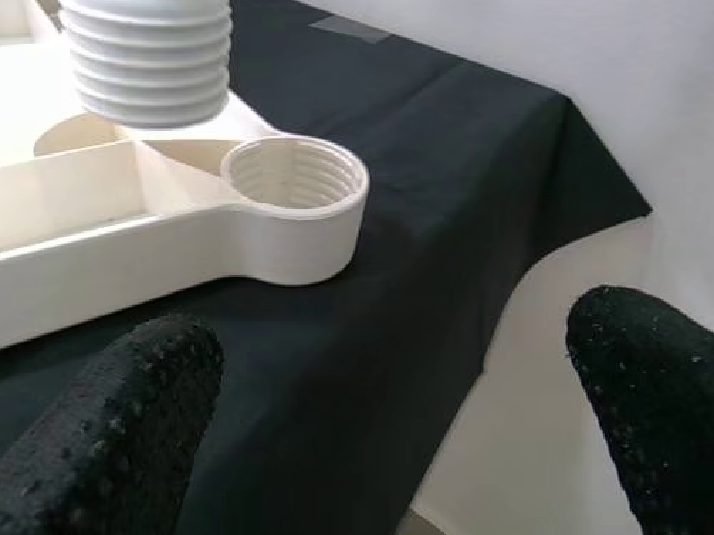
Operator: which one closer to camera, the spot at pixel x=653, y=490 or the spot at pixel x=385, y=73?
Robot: The spot at pixel x=653, y=490
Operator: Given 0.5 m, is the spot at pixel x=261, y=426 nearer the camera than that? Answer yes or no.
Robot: Yes
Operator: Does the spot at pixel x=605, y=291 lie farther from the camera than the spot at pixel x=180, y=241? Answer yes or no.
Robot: No
